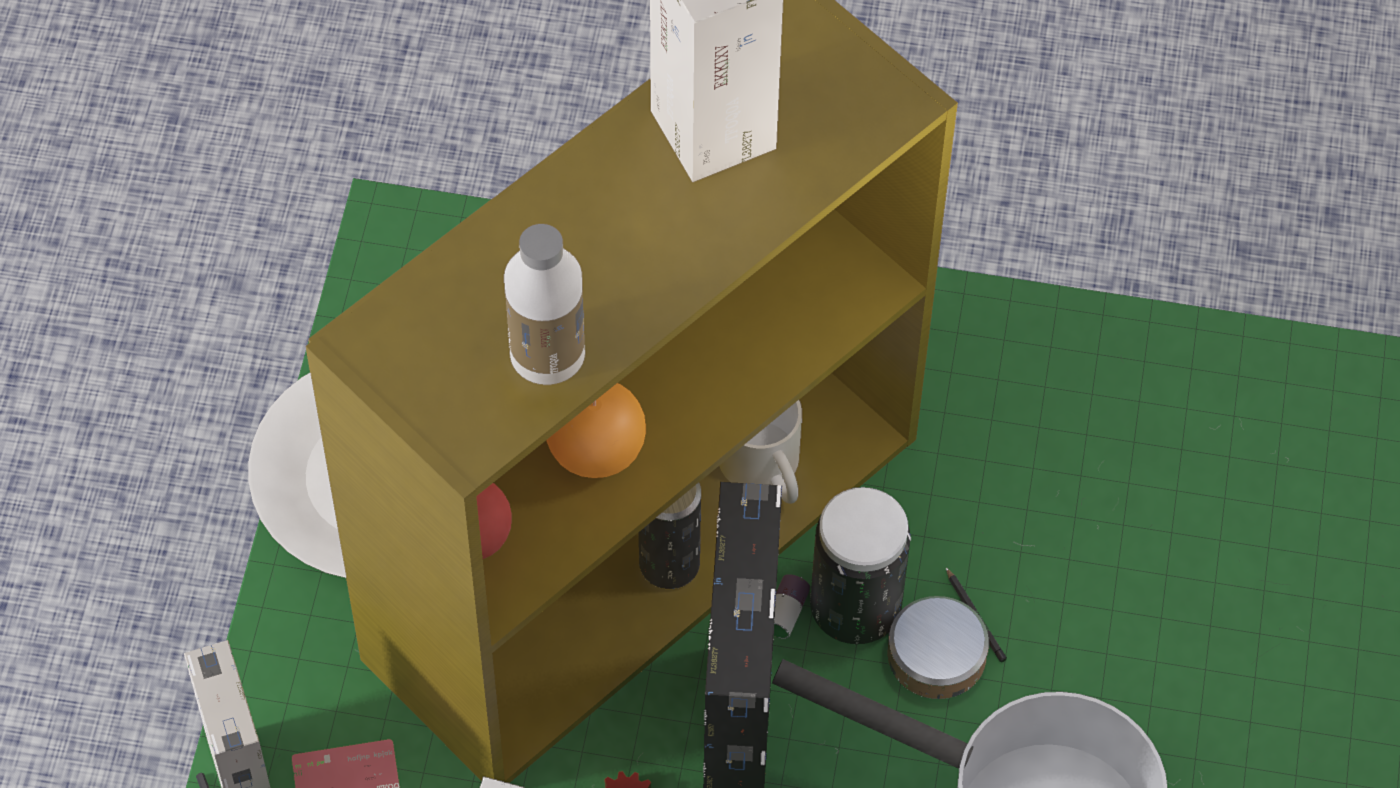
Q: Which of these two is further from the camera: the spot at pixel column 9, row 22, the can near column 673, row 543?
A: the spot at pixel column 9, row 22
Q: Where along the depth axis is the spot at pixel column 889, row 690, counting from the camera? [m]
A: 2.95 metres
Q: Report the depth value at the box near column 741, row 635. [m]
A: 2.65 metres
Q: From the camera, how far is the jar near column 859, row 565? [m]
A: 2.84 metres
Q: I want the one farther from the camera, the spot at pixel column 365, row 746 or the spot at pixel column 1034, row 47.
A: the spot at pixel column 1034, row 47
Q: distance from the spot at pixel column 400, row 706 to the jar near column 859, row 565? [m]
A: 0.42 metres
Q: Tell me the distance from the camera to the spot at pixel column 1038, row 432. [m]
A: 3.08 metres
